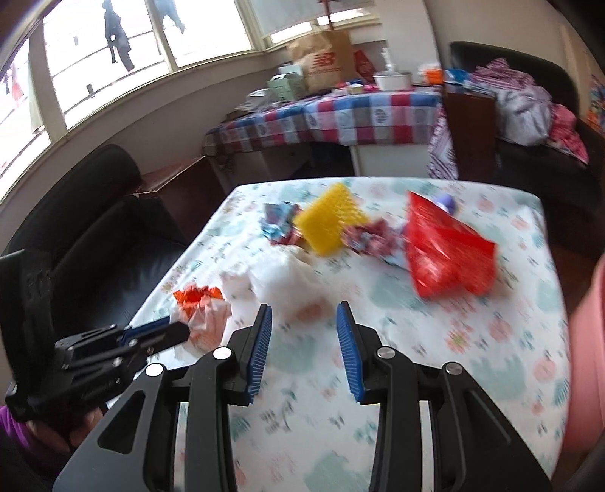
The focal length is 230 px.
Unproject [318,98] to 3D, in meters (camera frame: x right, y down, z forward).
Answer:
(0.068, -0.684, 0.898)

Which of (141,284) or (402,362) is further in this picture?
(141,284)

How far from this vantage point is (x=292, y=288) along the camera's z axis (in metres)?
0.193

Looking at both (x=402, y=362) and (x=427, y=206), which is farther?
(x=427, y=206)

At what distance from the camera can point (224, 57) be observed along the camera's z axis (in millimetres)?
1101

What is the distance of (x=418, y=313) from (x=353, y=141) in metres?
0.840

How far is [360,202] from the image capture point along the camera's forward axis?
307 millimetres

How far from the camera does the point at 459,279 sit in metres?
0.152

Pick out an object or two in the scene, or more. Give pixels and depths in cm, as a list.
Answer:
- black sofa [106, 242]: 66.9 cm
- orange-and-white bag [202, 310]: 17.2 cm
- white bag [280, 273]: 19.1 cm
- red bag [450, 254]: 15.3 cm

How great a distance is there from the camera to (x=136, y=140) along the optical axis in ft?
2.958

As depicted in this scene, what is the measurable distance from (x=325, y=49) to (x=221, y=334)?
4.305 ft

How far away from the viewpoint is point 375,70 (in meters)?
1.113

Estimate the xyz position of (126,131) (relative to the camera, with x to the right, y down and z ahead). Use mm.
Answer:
(-924, -614, 832)

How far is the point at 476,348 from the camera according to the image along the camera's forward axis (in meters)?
0.135

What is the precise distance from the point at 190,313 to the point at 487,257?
0.248 metres

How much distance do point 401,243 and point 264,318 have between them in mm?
140

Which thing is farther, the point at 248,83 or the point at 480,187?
the point at 248,83

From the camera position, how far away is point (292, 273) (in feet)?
0.626
